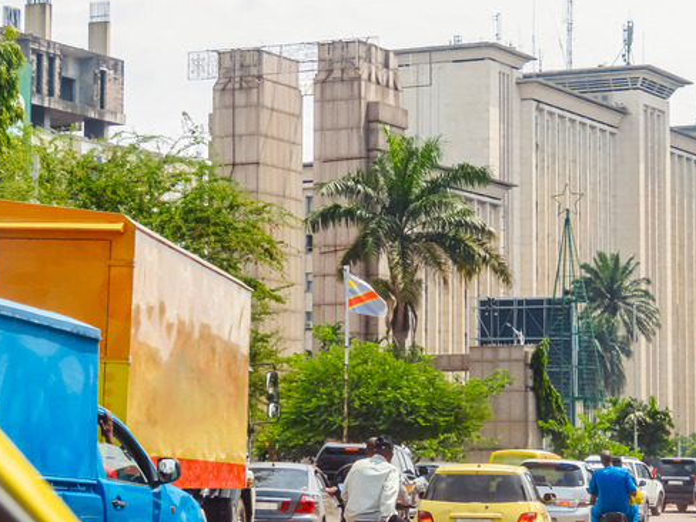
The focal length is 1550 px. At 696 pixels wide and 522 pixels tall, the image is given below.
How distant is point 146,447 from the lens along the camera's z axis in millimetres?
13866

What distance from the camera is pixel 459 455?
1888 inches

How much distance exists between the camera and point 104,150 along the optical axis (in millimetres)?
33313

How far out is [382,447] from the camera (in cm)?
1618

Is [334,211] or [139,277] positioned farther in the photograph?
[334,211]

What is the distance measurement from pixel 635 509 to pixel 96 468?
13874 mm

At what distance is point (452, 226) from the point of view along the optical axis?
4685cm

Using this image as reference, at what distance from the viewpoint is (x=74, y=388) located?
9.74m

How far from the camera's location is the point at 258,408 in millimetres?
36939

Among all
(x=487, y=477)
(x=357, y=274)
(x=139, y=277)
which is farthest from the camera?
(x=357, y=274)

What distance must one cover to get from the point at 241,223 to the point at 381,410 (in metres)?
14.6

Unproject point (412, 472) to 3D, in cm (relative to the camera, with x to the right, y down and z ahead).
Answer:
(120, 392, 2871)

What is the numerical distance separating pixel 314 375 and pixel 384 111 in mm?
28238

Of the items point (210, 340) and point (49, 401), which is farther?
point (210, 340)

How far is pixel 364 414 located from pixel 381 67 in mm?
31030

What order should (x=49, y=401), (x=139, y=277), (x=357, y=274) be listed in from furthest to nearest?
1. (x=357, y=274)
2. (x=139, y=277)
3. (x=49, y=401)

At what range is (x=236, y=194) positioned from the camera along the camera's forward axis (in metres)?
33.8

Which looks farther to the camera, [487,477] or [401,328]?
[401,328]

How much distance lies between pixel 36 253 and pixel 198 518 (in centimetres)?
298

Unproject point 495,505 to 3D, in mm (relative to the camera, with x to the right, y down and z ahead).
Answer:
(1947, 3231, 20397)

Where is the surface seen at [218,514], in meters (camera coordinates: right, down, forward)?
(-1.44, 2.83, 17.48)

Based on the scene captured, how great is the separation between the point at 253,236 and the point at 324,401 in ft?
51.1

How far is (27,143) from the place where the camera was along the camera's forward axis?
30186mm
